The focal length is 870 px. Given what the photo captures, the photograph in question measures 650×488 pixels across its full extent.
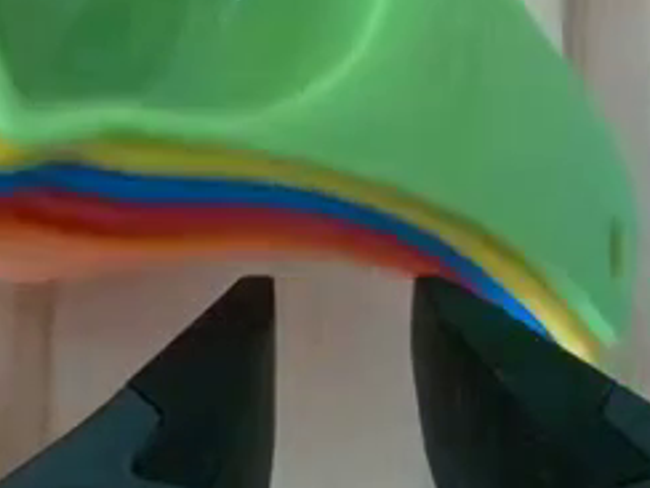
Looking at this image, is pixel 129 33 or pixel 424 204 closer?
pixel 424 204

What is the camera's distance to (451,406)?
92 mm

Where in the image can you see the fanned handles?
(550, 257)

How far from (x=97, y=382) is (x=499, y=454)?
0.08m

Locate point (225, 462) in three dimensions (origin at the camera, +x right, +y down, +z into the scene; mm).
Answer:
(-7, 16, 64)

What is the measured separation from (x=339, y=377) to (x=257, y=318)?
8.3cm

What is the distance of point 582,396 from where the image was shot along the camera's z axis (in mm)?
76

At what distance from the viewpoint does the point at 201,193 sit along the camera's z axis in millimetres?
94

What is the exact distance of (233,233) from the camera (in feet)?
0.33

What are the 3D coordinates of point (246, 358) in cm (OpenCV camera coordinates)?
(-0.7, 1.1, 8.2)

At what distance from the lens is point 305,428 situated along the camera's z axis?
0.17 meters

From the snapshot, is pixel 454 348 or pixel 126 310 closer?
pixel 454 348

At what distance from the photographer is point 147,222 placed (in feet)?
0.31

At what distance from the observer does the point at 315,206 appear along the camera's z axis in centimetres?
10.3

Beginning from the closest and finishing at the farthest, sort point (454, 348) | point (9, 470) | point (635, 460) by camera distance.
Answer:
point (635, 460) < point (454, 348) < point (9, 470)

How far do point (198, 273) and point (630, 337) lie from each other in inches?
4.79

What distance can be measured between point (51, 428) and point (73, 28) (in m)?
0.06

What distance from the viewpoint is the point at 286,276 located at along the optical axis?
0.17m
